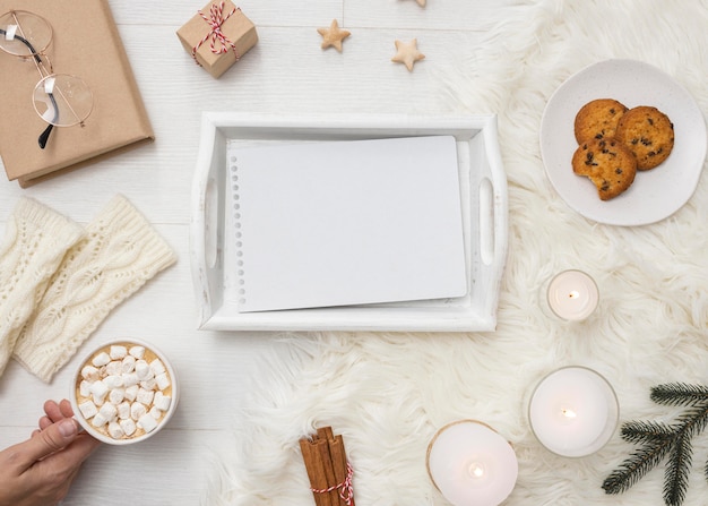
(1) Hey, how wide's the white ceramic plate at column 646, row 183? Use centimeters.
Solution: 15.9 centimeters
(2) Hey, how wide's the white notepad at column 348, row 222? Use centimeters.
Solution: 20.6 centimeters
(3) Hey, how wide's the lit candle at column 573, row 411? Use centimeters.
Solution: 7.9 centimeters
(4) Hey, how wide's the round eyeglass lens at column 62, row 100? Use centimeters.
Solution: 4.8 centimeters
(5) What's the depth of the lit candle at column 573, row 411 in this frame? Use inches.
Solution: 30.3 inches
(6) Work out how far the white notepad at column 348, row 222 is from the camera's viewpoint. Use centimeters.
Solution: 80.8 centimeters
